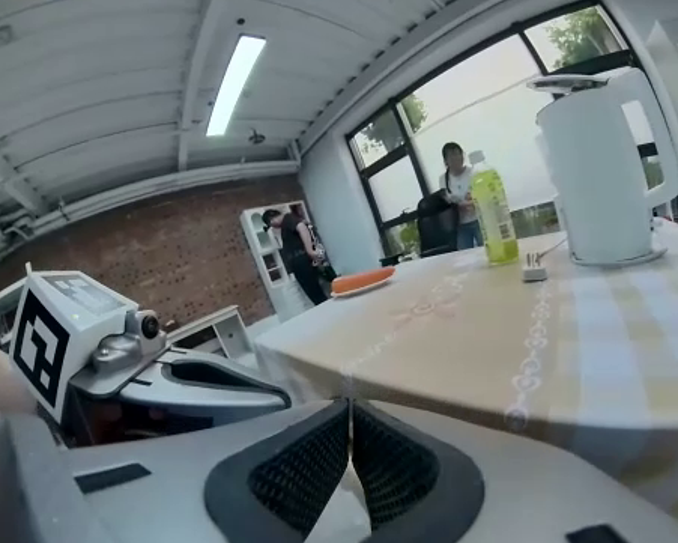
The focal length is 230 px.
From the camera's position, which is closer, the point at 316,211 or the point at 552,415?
the point at 552,415

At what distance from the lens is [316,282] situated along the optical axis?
255.0cm

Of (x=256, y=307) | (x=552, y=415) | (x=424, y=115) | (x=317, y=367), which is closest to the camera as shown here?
(x=552, y=415)

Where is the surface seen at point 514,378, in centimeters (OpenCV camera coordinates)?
(12.2, 7.2, 12.1)

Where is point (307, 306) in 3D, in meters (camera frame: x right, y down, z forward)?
(-0.450, 0.486, 3.167)

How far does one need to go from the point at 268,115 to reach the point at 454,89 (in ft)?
7.508

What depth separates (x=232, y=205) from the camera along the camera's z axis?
327.8 cm

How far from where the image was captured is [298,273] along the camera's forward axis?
2.543 meters

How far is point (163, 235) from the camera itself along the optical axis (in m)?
2.641

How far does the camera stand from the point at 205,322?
7.874 ft

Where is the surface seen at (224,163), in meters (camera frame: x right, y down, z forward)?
(-1.710, -1.632, 3.094)

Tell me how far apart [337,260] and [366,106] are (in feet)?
7.843

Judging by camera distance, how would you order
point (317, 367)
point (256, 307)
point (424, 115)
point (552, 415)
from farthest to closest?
point (256, 307) → point (424, 115) → point (317, 367) → point (552, 415)

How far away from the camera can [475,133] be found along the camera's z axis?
6.690 ft

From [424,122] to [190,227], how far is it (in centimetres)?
334.3

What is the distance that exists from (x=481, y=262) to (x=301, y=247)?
2116mm

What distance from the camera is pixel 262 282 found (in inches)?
134.02

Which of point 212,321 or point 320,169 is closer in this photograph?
point 212,321

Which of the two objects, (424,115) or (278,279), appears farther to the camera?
(278,279)

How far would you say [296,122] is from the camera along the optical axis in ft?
10.108

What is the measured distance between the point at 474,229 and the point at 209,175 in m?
3.266

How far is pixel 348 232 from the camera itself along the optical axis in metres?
3.544

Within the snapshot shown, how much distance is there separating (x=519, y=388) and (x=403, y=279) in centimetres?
44.5
